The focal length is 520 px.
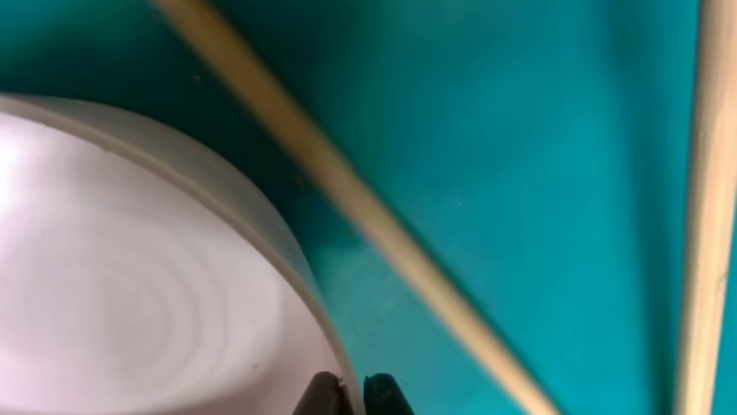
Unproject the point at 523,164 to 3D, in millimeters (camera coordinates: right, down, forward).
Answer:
(33, -9, 111)

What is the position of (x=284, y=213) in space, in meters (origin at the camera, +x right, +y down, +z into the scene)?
(-0.018, 0.001, 0.111)

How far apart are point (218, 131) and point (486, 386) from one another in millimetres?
91

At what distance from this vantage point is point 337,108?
4.06 inches

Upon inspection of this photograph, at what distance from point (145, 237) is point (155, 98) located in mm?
30

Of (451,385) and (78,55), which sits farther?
(451,385)

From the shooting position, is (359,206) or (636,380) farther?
(636,380)

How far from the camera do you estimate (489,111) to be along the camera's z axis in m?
0.106

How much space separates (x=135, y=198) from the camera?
107 mm

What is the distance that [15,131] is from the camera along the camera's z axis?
10.1cm

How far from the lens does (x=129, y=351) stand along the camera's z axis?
0.124 metres

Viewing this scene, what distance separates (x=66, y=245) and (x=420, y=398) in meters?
0.092

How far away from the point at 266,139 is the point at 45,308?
0.067m

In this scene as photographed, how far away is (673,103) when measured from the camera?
10.8 centimetres

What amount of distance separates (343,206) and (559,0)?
0.058 metres

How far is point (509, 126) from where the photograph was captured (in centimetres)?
10.7

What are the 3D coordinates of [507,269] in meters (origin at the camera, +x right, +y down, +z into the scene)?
(0.032, 0.014, 0.120)

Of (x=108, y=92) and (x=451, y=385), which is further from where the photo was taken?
(x=451, y=385)

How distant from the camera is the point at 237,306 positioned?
0.119 m

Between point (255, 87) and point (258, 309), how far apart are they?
0.050m

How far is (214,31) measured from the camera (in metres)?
0.096
